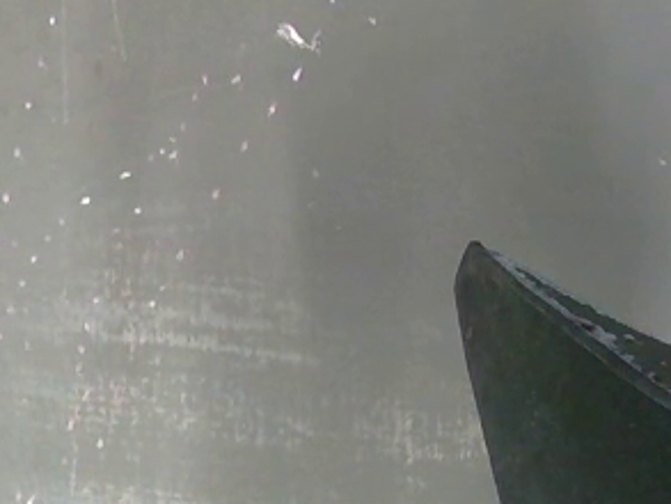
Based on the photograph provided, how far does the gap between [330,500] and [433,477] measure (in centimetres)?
2.8

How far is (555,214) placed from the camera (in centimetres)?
22.3

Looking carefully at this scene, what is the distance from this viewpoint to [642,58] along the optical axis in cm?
21.5

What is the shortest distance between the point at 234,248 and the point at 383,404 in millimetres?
57

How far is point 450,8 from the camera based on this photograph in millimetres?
229

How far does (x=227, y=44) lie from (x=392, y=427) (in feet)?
0.368

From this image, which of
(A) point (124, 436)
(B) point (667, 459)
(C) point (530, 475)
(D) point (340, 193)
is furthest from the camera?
(A) point (124, 436)

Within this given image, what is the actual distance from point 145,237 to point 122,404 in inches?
1.95

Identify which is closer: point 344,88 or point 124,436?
point 344,88

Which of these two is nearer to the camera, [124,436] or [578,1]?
[578,1]

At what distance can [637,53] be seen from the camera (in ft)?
0.707

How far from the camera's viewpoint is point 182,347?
257 mm

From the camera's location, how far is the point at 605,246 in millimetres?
220

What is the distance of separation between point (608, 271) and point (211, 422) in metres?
0.112

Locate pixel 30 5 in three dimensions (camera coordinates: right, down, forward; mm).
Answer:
(-97, -78, 270)

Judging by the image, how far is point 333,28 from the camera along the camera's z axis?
0.239 meters

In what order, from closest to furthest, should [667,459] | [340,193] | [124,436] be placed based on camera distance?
[667,459]
[340,193]
[124,436]

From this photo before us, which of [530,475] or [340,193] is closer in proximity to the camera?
[530,475]

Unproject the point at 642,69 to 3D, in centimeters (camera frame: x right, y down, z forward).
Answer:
(7.1, -4.3, 21.5)

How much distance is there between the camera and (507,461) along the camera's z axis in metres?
0.136

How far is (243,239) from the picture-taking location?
25.0 centimetres

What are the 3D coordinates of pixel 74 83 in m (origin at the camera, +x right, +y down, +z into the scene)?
(-0.080, -0.052, 0.266)

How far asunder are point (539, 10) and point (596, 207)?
0.049 m
